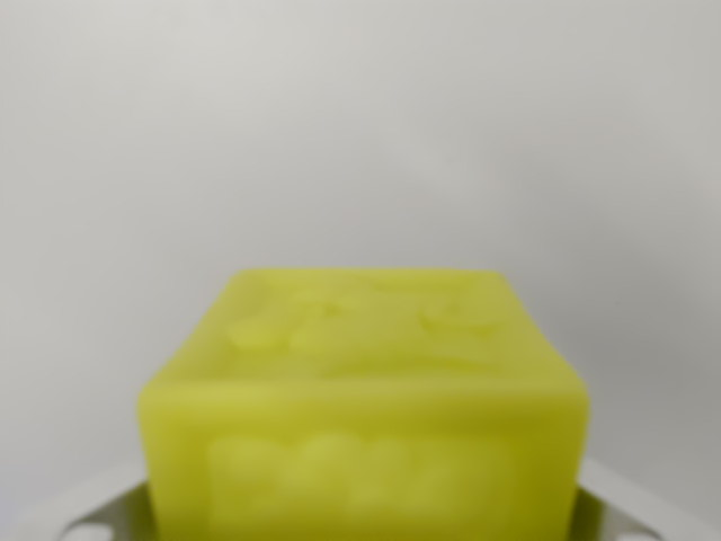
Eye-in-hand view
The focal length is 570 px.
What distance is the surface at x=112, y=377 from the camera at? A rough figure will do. 388 millimeters
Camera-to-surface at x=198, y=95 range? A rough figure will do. 339 millimeters
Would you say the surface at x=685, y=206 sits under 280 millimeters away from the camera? no
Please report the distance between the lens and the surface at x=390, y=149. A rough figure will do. 348 millimeters
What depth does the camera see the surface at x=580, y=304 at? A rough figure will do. 377 millimeters
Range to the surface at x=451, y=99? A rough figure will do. 341 millimeters
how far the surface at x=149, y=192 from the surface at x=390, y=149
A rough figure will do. 151 millimeters
